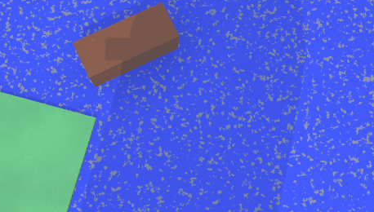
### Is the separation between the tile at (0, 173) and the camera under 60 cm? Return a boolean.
True

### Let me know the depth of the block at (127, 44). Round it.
Approx. 31 cm

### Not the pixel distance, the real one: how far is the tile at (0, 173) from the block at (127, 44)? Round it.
Approx. 12 cm

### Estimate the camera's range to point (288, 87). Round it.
Approx. 34 cm

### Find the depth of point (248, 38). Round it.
Approx. 34 cm

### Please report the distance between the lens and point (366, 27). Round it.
Approx. 35 cm

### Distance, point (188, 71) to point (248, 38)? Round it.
Approx. 5 cm

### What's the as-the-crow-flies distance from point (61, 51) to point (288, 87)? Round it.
Approx. 17 cm

